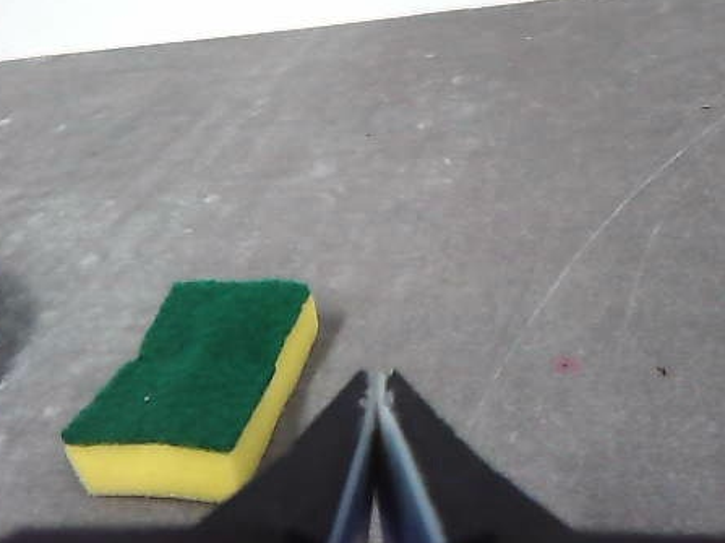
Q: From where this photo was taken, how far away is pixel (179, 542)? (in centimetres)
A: about 5.7 centimetres
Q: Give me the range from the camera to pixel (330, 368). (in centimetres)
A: about 32.5 centimetres
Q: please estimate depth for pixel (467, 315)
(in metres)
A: about 0.340 metres
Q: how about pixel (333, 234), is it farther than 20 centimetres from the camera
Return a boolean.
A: true
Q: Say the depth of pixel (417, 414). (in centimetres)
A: about 10.9 centimetres
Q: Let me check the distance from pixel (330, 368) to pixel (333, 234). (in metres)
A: about 0.116 metres
